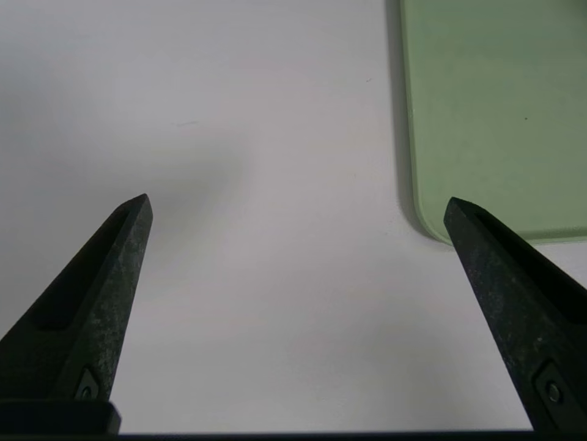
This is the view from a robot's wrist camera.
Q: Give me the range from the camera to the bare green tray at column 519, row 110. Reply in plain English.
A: 0.285 m.
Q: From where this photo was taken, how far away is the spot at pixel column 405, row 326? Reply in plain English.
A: 0.271 m or so.
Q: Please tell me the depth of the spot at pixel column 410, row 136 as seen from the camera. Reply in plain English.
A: Looks like 0.272 m.
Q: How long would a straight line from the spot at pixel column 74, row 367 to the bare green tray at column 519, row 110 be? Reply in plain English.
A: They're about 0.311 m apart.
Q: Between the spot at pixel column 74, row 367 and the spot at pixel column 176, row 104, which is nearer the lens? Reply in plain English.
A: The spot at pixel column 74, row 367 is nearer.
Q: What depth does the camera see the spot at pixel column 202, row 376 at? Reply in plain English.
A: Looks like 0.253 m.
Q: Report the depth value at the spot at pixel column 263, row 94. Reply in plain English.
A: 0.266 m from the camera.
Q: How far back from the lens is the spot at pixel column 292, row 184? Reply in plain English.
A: Somewhere near 0.266 m.
